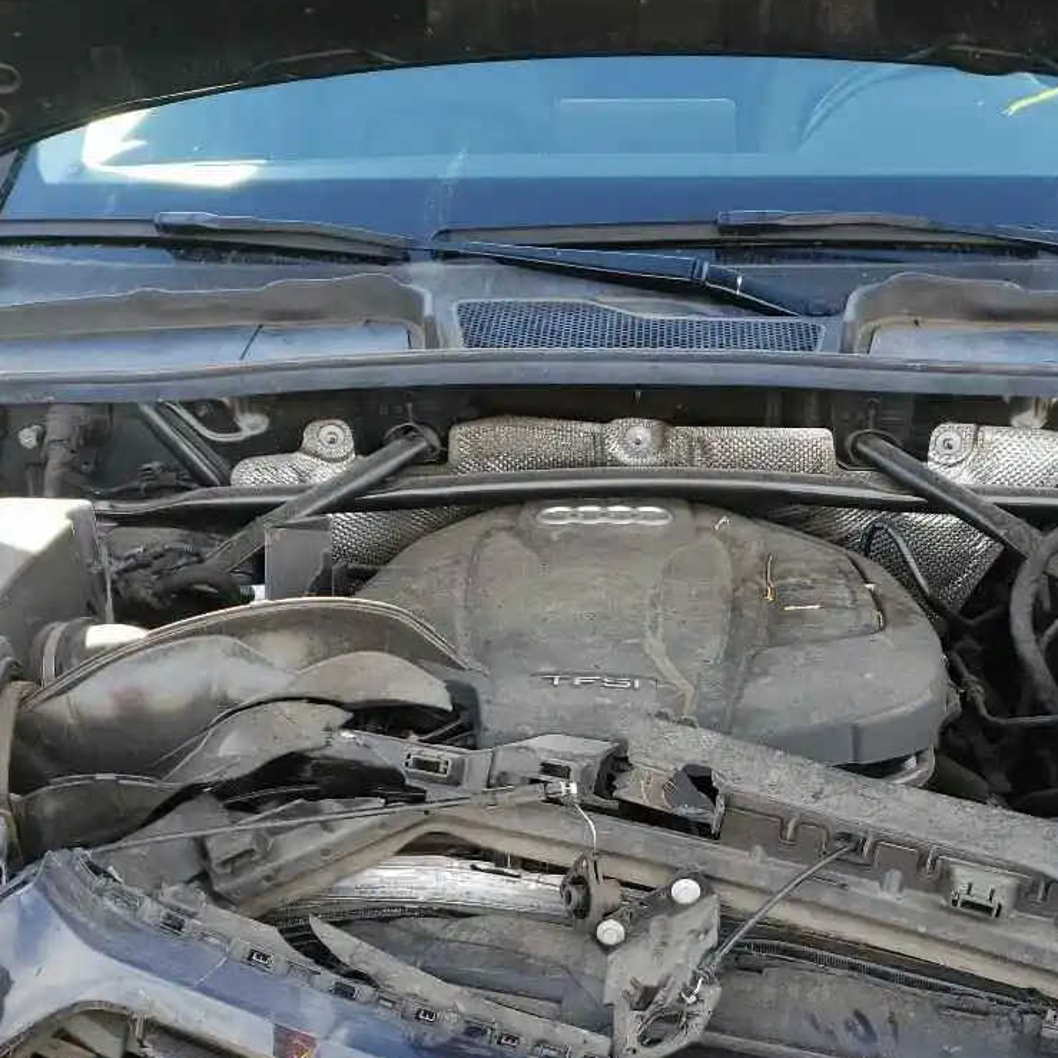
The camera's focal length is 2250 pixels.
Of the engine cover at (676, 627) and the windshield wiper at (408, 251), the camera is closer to the engine cover.
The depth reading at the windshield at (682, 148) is 2.18 m.
